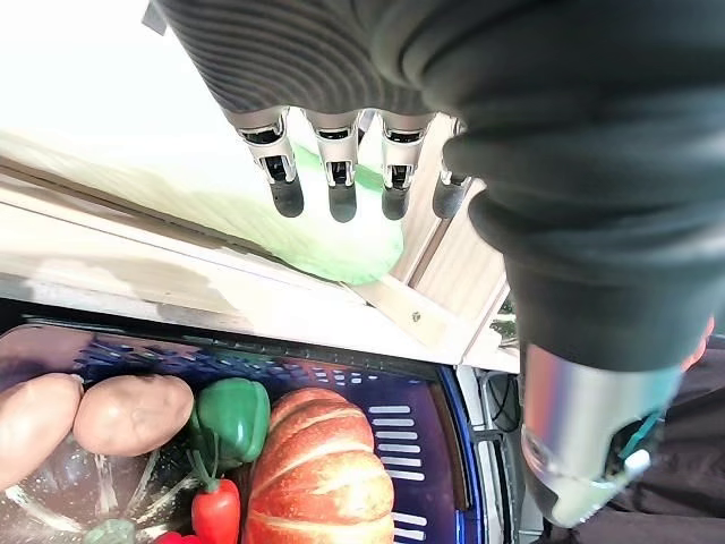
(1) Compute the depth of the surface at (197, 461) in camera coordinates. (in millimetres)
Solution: Its depth is about 311 millimetres.
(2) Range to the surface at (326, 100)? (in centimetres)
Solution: It's about 8.4 centimetres away.
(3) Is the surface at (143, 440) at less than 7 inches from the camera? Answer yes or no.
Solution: No
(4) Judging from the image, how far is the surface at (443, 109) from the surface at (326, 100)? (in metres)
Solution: Roughly 0.034 metres.
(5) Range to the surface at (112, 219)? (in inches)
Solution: 6.0 inches from the camera.
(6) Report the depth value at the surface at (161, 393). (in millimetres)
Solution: It's 298 millimetres away.
